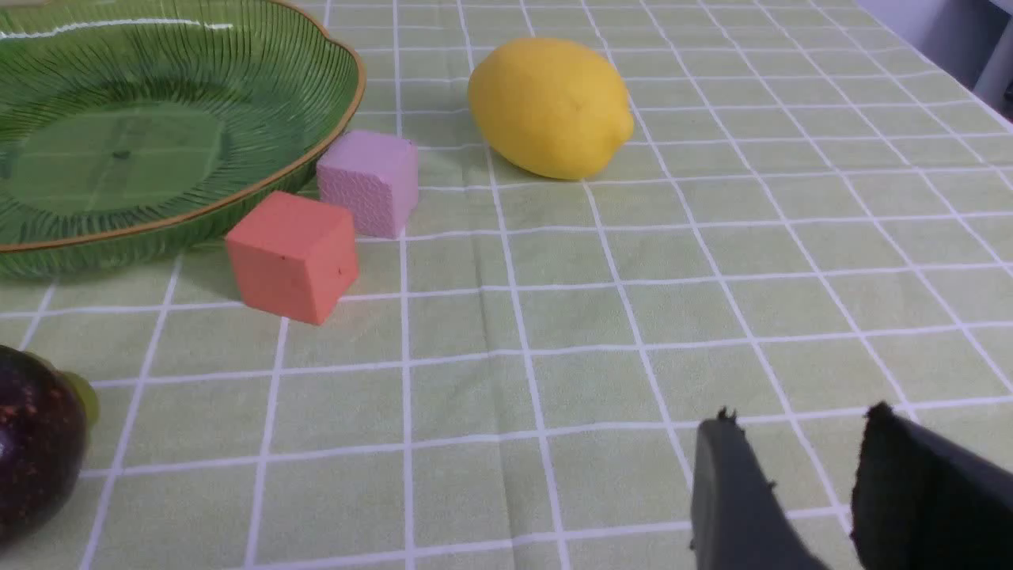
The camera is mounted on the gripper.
<question>Which should a helper touch first if told to work through the objects from right to left in this photo, the lemon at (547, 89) or the dark purple fruit at (43, 422)?</question>
<answer>the lemon</answer>
<question>Which has less clearance from the photo's top edge, the dark purple fruit at (43, 422) or the lemon?</question>
<answer>the lemon</answer>
<question>If this photo were mirrored left to right, would the plate at (180, 101) end up on the left half?</question>
<answer>no</answer>
<question>Measuring in pixels up from the bottom edge of the photo, is the lemon at a greater height than the dark purple fruit at (43, 422)?</question>
<answer>yes</answer>
<question>If the dark purple fruit at (43, 422) were moved slightly leftward in the frame, would it get farther from the lemon in the image?</question>
<answer>yes</answer>
<question>Towing the dark purple fruit at (43, 422) and the lemon away from the lens together, is the dark purple fruit at (43, 422) the trailing one?</question>
<answer>yes</answer>
